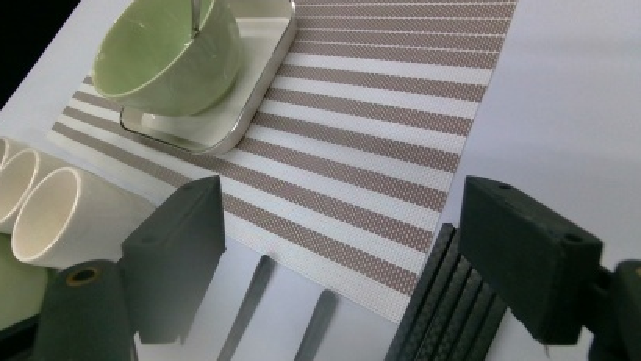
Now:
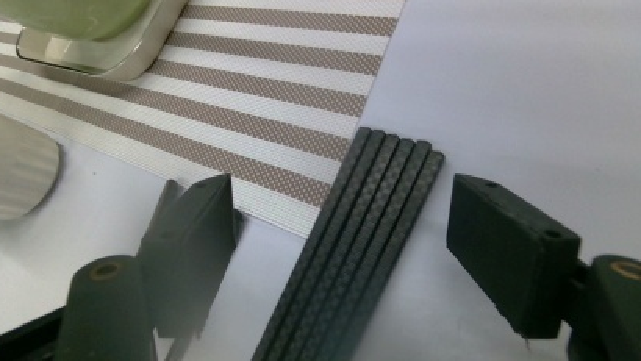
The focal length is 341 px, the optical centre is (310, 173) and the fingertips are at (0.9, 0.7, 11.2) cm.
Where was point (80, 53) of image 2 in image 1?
[173, 126]
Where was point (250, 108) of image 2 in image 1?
[336, 193]
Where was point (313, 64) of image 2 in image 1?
[392, 155]
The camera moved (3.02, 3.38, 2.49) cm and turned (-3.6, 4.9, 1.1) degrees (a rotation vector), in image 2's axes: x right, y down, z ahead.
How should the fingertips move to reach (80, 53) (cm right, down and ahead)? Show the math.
In image 1: (173, 126)
Lens distortion: small
Corrected for the turn = (173, 126) rotated by (3.6, -4.9, -1.1) degrees = (135, 105)
Parallax in x = 135 - 80 = 55 px
Pixels from centre = 135 - 310 = -175 px
Depth = (focal length * move right - pixels from centre * move ahead) / parallax = (341 * 3.02 - (-175) * 2.49) / 55 = (1029.82 - (-435.75)) / 55 = 1465.57 / 55 = 26.6 cm
Right of the camera ≈ -18.1 cm
Down from the camera ≈ -9.5 cm
Offset = (right, down, depth) - fingertips = (-18.1, -9.5, 26.6) - (0.9, 0.7, 11.2) = (-19.0, -10.2, 15.4) cm
Between the fingers? no
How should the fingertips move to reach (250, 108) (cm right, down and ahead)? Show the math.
In image 1: (336, 193)
Lens distortion: small
Corrected for the turn = (336, 193) rotated by (3.6, -4.9, -1.1) degrees = (307, 171)
Parallax in y = 171 - 108 = 63 px
Pixels from centre = 171 - 173 = -2 px
Depth = (focal length * move down - pixels from centre * move ahead) / parallax = (341 * 3.38 - (-2) * 2.49) / 63 = (1152.58 - (-4.98)) / 63 = 1157.56 / 63 = 18.4 cm
Right of the camera = (x - centre x) * depth / focal length = (250 - 310) * 18.4 / 341 = -3.2 cm
Down from the camera = (y - centre y) * depth / focal length = (108 - 173) * 18.4 / 341 = -3.5 cm
Offset = (right, down, depth) - fingertips = (-3.2, -3.5, 18.4) - (0.9, 0.7, 11.2) = (-4.1, -4.2, 7.2) cm
Between the fingers? no
